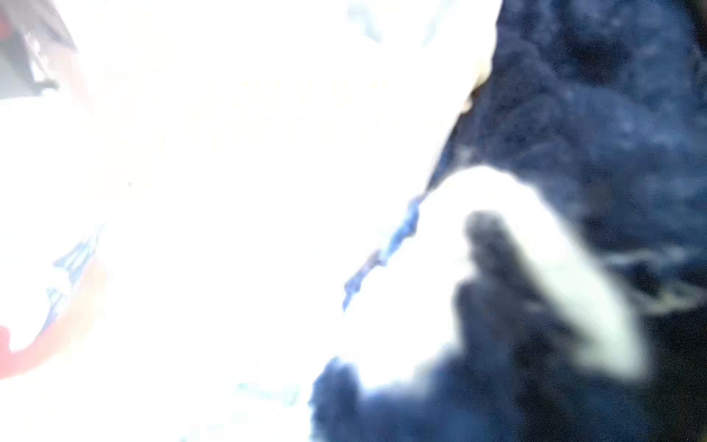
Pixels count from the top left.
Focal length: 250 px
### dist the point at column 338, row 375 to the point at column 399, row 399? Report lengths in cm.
3.5 cm

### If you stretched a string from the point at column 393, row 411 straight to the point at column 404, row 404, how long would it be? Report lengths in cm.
0.6 cm

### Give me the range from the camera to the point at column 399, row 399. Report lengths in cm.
4.2 cm

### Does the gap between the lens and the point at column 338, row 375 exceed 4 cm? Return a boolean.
true

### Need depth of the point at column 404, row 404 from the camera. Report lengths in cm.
4.2 cm

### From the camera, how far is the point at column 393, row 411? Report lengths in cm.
4.6 cm

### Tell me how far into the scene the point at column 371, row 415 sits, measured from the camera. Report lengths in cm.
5.8 cm

